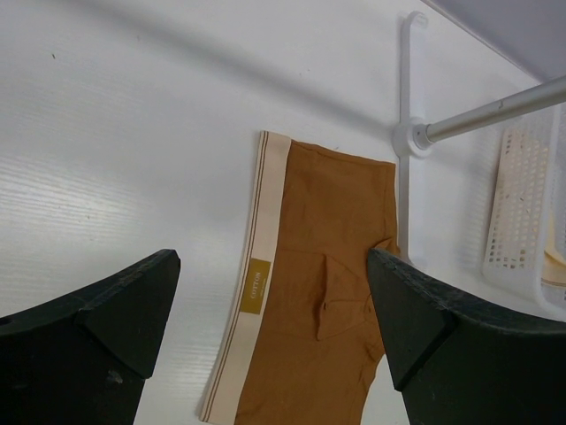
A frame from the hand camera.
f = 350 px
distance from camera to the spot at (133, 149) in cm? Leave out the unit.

33.1

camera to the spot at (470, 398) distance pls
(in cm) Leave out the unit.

7.1

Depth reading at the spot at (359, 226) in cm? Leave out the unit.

44.5

